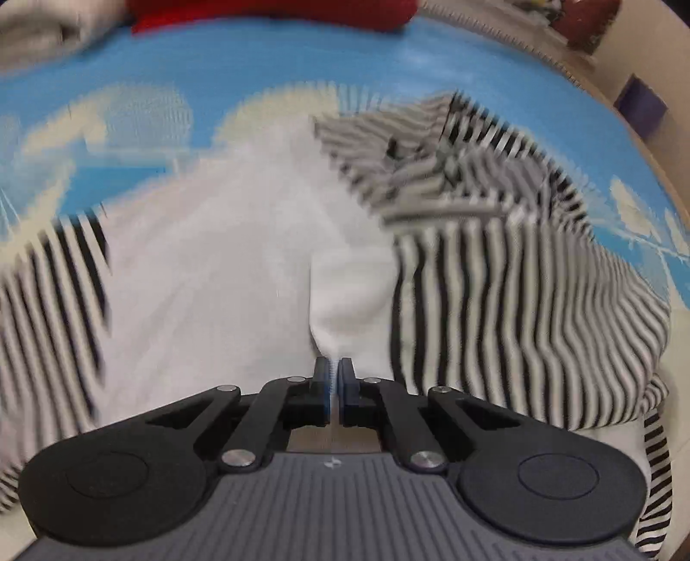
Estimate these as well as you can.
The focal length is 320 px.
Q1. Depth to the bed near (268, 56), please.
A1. 393 millimetres.

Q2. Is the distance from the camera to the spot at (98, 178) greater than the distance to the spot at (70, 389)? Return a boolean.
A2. True

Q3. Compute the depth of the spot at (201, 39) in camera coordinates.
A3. 410 millimetres.

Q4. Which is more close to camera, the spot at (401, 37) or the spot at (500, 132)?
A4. The spot at (500, 132).

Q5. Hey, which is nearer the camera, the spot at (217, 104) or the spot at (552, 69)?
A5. The spot at (217, 104).

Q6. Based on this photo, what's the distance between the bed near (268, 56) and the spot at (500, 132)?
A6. 352 millimetres.

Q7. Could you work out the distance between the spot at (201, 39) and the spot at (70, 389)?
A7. 574 millimetres.

